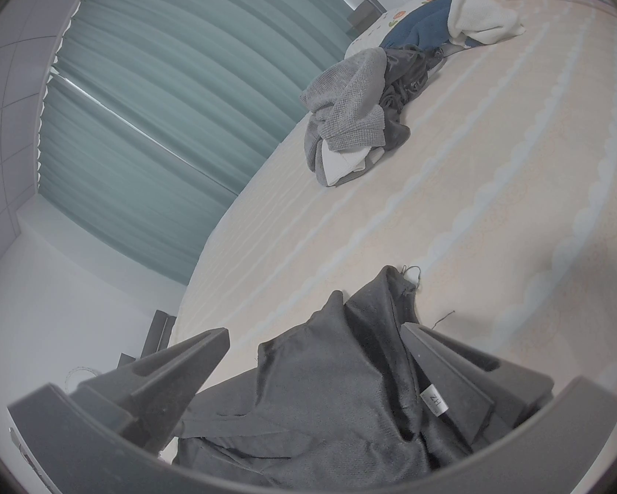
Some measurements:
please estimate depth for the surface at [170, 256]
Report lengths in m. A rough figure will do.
About 1.96 m.
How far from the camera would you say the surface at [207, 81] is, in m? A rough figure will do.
The depth is 0.95 m.
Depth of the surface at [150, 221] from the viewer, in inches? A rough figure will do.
64 in, roughly.
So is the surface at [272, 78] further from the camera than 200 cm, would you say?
no
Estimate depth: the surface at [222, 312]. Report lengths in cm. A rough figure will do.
Estimated at 43 cm.
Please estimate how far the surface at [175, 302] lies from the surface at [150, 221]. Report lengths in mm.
1073 mm or so.
